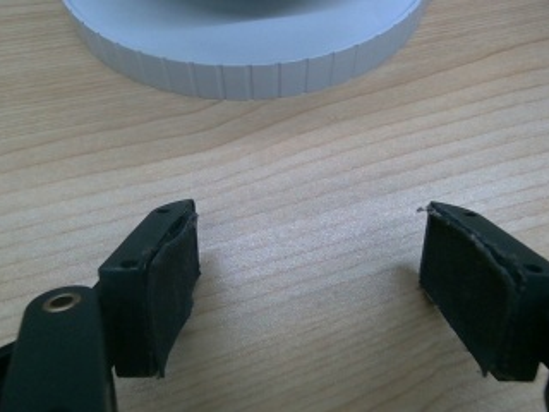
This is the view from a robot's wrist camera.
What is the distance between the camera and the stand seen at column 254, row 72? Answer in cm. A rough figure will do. 13cm
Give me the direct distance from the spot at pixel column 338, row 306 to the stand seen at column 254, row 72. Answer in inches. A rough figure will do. 3in
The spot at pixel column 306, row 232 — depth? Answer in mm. 112mm
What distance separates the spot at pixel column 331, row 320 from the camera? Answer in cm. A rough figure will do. 10cm
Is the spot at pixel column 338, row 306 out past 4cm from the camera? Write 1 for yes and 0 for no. 1
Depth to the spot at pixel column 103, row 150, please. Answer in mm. 128mm
